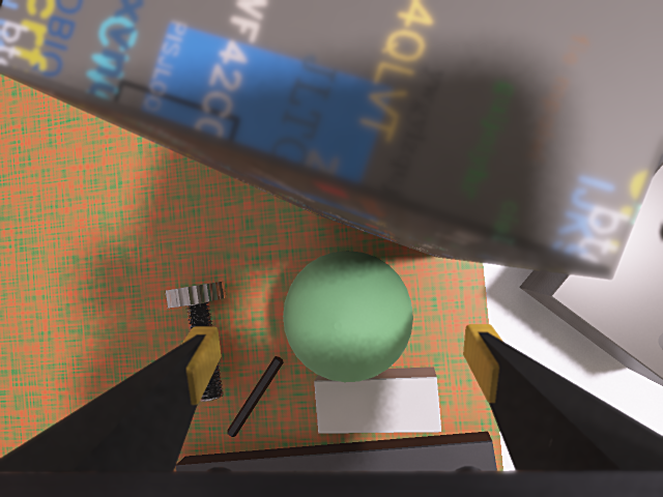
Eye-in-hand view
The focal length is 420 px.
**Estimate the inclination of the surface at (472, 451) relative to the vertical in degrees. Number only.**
90

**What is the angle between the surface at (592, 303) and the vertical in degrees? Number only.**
90

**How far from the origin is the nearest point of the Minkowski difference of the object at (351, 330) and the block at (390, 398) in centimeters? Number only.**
0.6

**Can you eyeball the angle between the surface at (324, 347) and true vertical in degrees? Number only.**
68

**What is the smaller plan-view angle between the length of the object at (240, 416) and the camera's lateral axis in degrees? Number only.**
57

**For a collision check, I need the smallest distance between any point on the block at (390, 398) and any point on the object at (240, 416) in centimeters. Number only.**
2.0

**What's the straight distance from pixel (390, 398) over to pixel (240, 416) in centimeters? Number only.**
8.0

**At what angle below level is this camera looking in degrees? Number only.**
80

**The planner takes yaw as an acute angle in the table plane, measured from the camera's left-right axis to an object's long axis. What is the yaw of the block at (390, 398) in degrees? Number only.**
5

